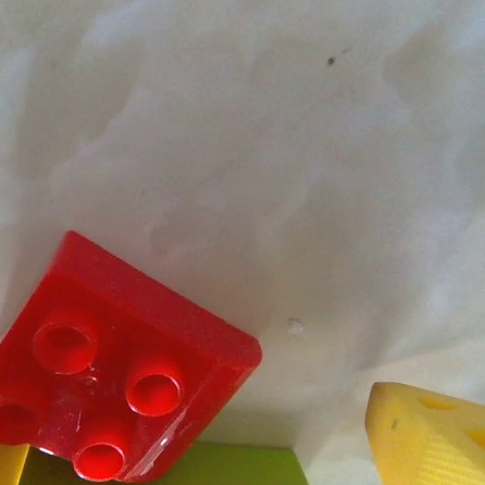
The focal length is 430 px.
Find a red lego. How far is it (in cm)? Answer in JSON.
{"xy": [112, 369], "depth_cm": 7.3}
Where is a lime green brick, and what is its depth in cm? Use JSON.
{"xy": [213, 471], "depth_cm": 9.5}
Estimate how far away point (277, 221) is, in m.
0.087
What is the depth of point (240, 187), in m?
0.083
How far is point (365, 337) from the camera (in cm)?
10.0
